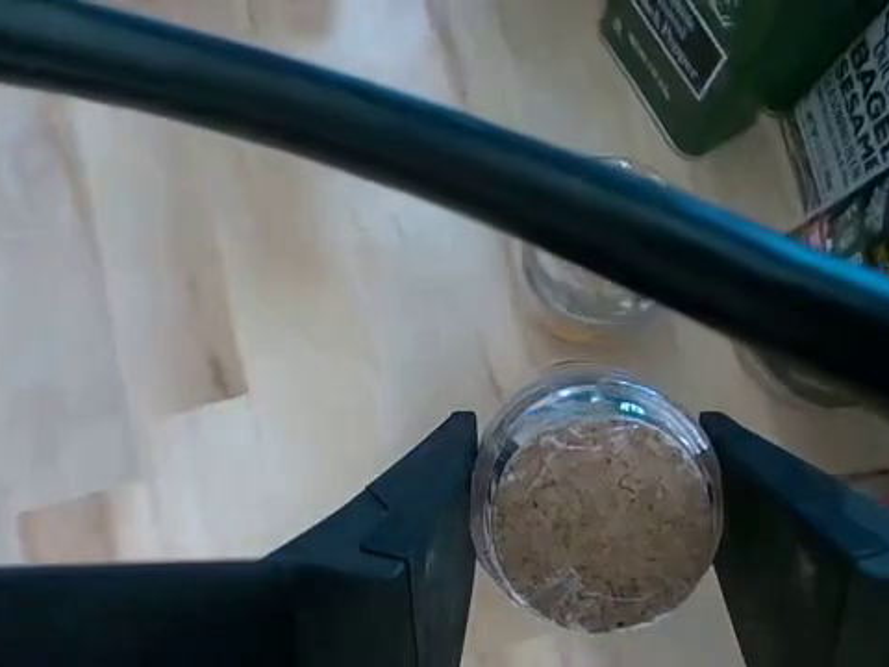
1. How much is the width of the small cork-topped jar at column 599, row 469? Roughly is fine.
0.04 m.
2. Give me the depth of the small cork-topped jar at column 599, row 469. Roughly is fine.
0.08 m.
